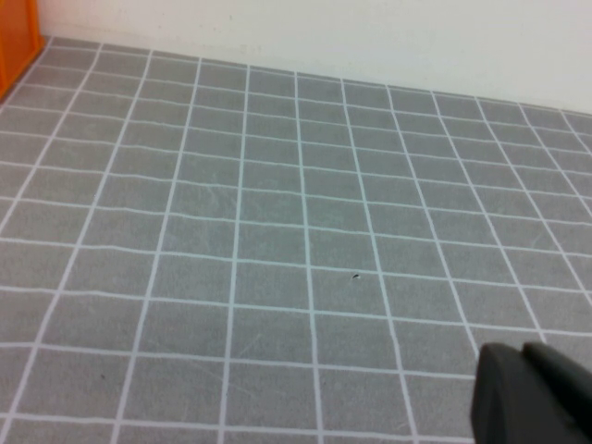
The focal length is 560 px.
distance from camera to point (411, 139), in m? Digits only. 0.538
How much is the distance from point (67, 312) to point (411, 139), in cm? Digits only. 35.0
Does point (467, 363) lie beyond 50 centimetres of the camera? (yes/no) no
